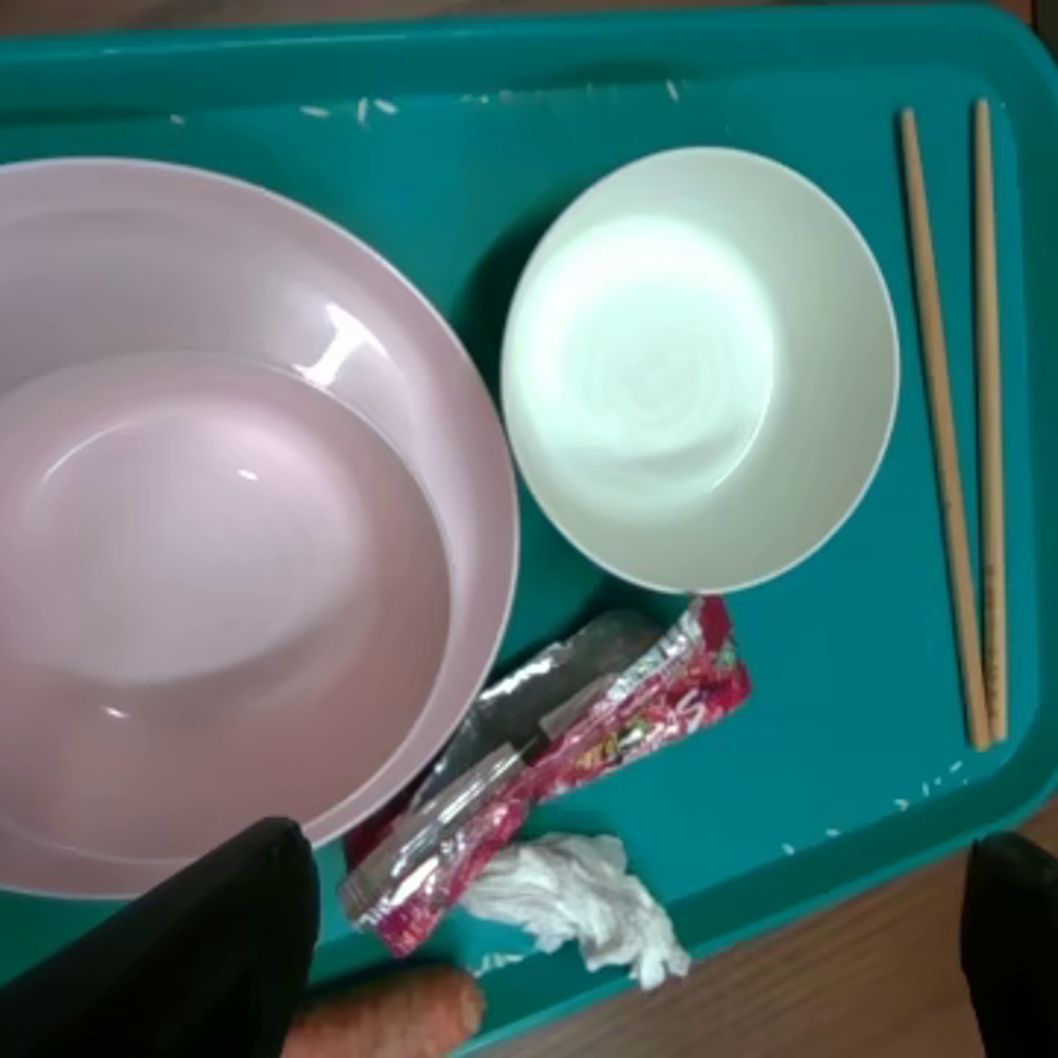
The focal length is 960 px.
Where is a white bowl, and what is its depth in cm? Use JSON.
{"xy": [703, 365], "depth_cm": 30.6}
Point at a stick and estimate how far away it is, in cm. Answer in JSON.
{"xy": [912, 142], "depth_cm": 31.7}
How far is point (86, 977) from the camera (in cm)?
6.2
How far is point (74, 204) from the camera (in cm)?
22.5
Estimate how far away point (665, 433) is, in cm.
30.5
